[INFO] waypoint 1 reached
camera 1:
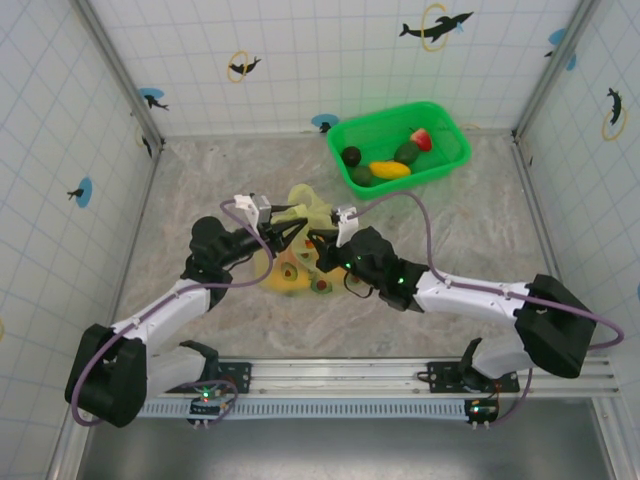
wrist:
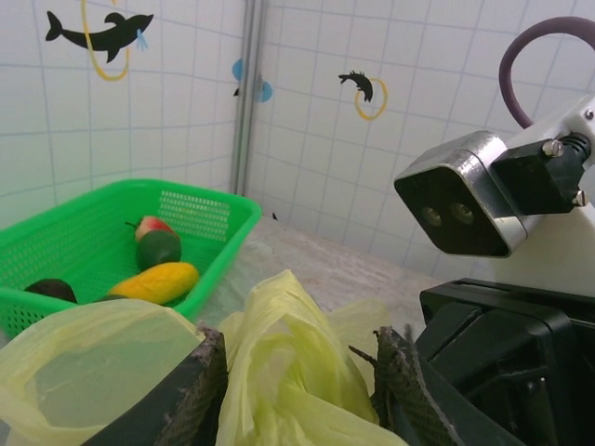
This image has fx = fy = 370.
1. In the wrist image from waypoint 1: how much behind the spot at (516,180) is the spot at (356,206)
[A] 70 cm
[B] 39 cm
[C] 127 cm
A
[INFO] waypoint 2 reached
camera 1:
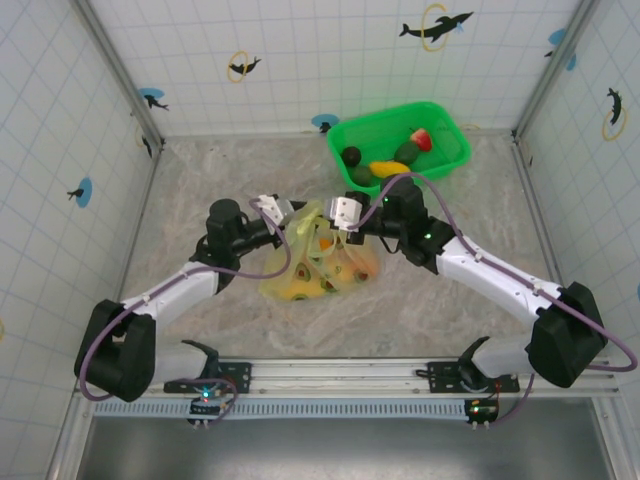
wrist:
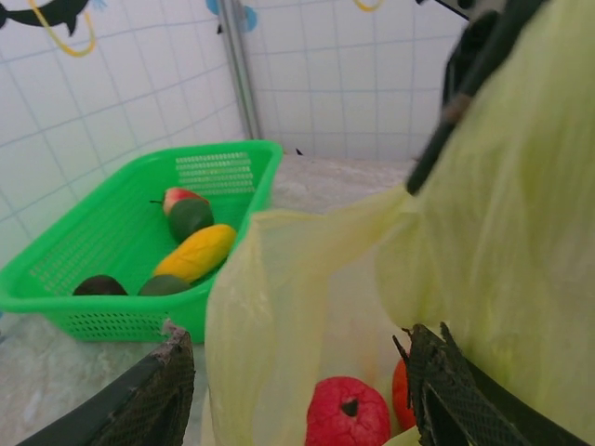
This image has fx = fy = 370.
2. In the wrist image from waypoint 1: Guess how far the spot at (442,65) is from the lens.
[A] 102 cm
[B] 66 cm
B
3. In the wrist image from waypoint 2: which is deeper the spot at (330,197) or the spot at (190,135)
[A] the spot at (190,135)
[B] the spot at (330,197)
A
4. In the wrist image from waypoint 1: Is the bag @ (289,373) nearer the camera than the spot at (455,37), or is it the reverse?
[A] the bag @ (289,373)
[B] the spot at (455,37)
A
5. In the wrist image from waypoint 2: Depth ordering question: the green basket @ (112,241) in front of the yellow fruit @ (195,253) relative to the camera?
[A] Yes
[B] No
B
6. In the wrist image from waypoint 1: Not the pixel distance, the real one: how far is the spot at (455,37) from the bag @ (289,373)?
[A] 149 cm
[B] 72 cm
B
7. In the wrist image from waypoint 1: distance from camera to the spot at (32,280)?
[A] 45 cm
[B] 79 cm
A
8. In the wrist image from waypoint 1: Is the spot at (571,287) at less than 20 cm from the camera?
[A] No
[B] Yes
B
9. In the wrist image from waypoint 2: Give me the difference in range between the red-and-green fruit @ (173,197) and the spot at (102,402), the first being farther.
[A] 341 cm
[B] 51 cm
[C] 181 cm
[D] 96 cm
B
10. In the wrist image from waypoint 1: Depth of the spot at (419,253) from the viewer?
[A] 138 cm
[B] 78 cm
B
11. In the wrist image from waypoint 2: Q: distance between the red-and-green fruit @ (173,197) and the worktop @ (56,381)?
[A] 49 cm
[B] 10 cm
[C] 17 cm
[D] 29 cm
D
